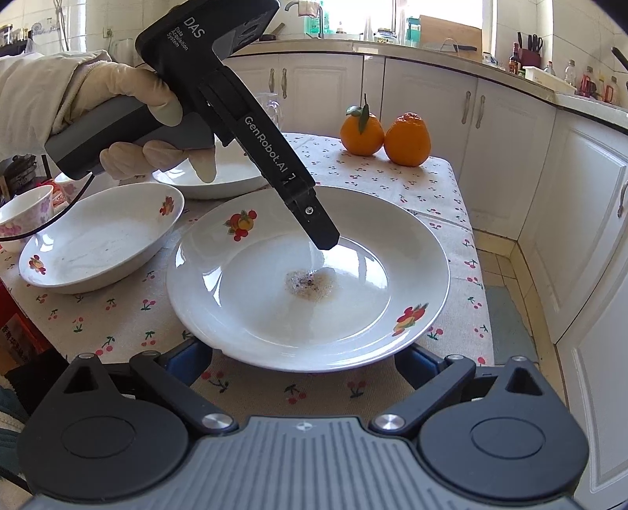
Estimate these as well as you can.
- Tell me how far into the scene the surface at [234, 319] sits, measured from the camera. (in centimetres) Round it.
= 16
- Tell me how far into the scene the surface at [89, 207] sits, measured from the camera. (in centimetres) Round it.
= 27
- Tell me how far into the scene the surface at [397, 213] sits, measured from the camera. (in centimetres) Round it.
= 20
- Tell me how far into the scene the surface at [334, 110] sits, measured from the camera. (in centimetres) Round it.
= 112
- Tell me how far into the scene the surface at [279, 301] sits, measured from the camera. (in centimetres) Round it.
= 17
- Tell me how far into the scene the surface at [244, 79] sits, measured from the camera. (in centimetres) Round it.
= 115
